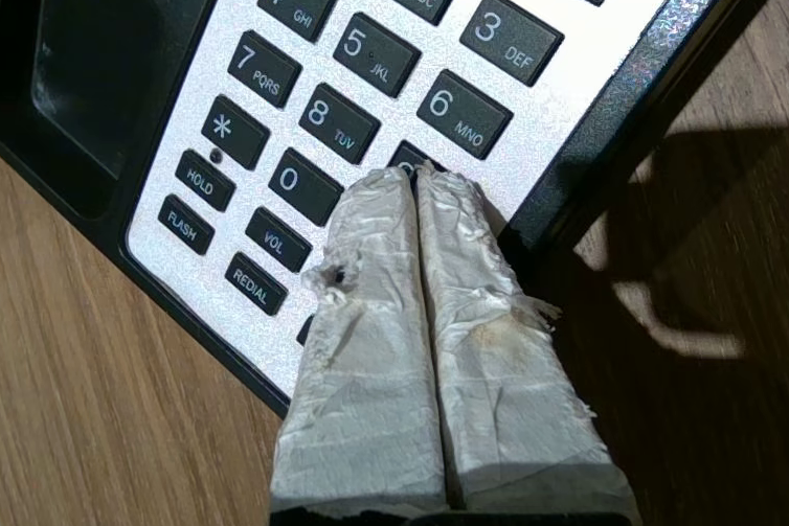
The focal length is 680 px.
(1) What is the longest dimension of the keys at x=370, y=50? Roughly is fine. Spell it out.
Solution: fourteen millimetres
